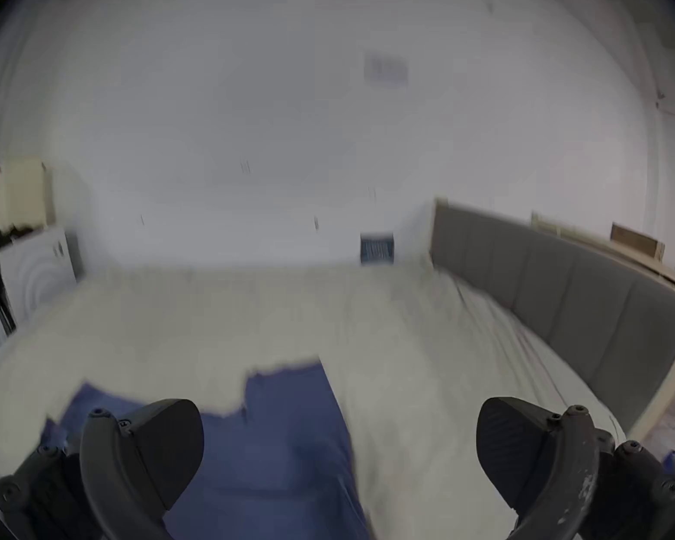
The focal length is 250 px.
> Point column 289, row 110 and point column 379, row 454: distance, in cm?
127.2 cm
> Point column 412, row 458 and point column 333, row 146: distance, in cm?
118.0 cm
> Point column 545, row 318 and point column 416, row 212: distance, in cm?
87.2 cm
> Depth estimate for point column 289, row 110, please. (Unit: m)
0.982 m
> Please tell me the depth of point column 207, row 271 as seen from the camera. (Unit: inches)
42.5 in
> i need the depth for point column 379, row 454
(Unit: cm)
31.9 cm
